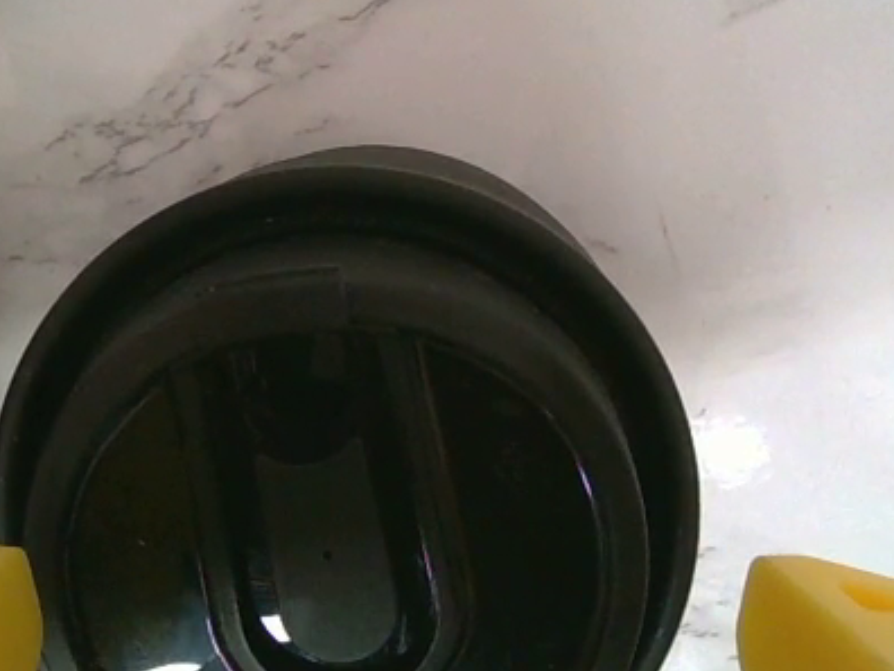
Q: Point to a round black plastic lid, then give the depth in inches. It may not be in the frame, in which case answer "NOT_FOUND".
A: (339, 495), 4 inches
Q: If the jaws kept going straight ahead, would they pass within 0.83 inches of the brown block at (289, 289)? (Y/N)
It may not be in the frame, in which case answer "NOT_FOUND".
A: NOT_FOUND
